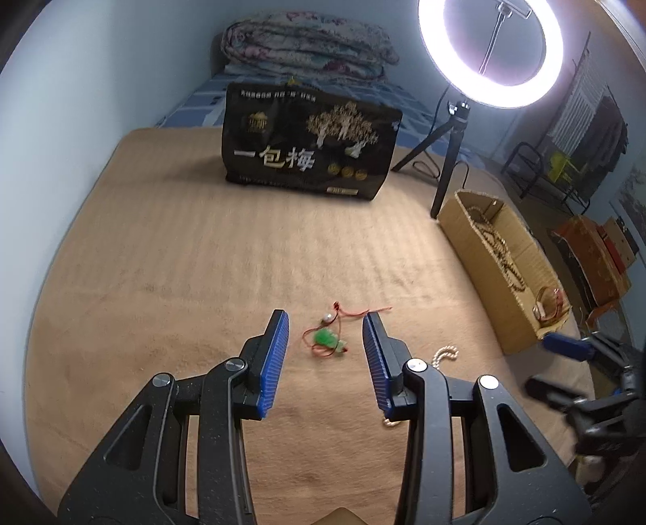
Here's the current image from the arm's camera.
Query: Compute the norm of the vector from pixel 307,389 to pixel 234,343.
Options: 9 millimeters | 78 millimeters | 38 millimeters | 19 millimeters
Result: 78 millimeters
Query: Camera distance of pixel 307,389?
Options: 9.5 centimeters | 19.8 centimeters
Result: 19.8 centimeters
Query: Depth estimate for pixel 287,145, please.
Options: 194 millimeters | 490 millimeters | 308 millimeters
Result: 308 millimeters
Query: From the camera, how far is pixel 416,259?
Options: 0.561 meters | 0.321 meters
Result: 0.321 meters
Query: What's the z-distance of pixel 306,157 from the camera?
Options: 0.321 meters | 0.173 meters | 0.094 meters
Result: 0.321 meters
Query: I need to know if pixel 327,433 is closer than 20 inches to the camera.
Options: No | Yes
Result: Yes
